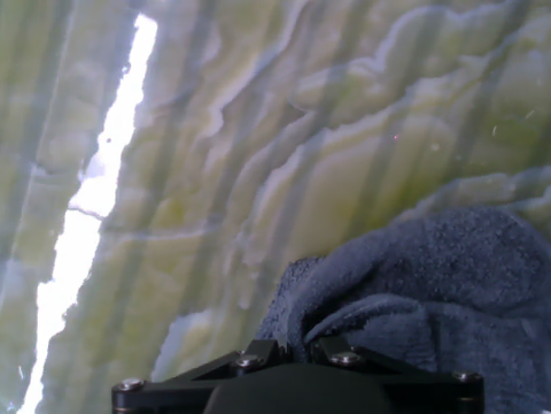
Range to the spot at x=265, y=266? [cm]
roughly 30.9 cm
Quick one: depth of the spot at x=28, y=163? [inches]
roughly 12.7 in
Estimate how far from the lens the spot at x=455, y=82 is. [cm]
roughly 27.9 cm
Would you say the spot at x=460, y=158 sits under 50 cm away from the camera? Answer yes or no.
yes
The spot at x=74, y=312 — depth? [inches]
roughly 13.1 in
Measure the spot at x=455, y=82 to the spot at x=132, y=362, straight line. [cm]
roughly 25.5 cm
